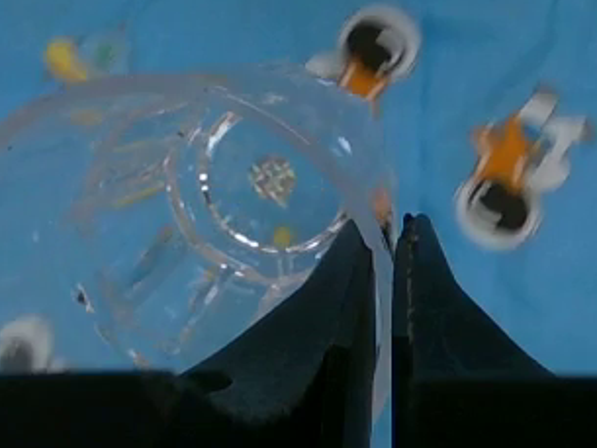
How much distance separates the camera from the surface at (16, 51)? 0.421 m
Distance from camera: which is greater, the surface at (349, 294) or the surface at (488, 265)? The surface at (488, 265)
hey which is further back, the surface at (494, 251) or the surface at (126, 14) The surface at (126, 14)
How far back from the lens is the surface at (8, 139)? 0.419 m
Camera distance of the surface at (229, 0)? 0.382 m
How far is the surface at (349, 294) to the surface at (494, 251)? 0.250 m
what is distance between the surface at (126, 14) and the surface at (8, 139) 0.088 m
